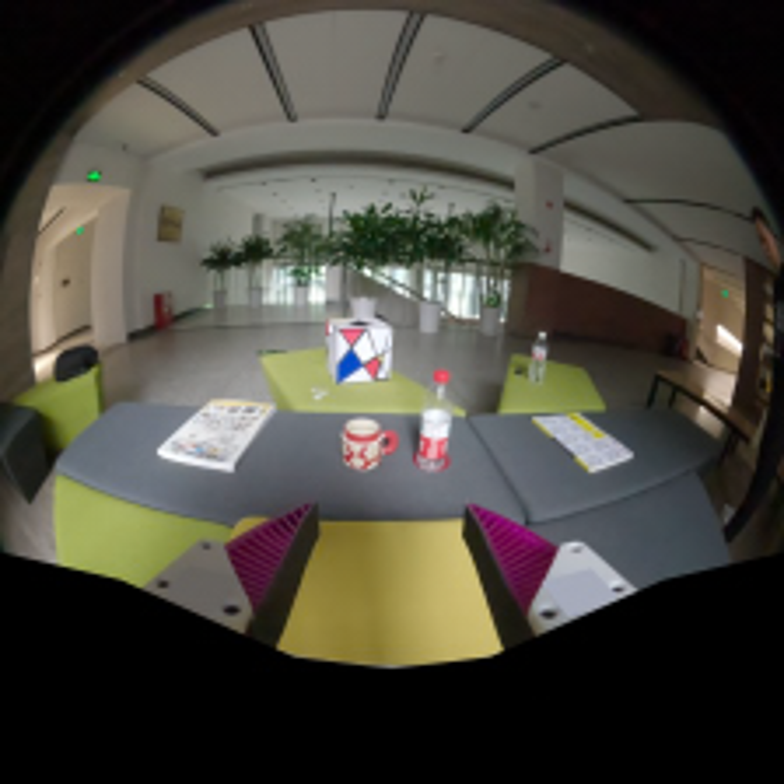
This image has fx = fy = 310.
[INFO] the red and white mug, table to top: 3.6 inches.
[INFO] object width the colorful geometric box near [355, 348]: 9.1 inches.
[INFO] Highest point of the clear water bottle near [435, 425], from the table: 8.8 inches.
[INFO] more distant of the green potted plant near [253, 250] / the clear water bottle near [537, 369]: The green potted plant.
